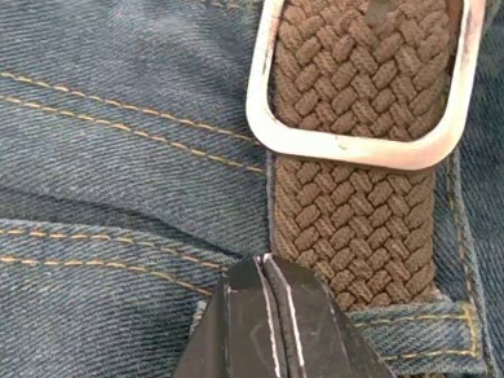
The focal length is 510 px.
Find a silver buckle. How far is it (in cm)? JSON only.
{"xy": [419, 154], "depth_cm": 9.1}
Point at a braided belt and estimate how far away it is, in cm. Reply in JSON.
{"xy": [356, 53], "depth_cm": 9.5}
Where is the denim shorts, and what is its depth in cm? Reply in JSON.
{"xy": [39, 167], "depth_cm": 10.1}
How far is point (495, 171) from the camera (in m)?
0.105
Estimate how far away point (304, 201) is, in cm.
9.7
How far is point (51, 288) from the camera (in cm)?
9.3
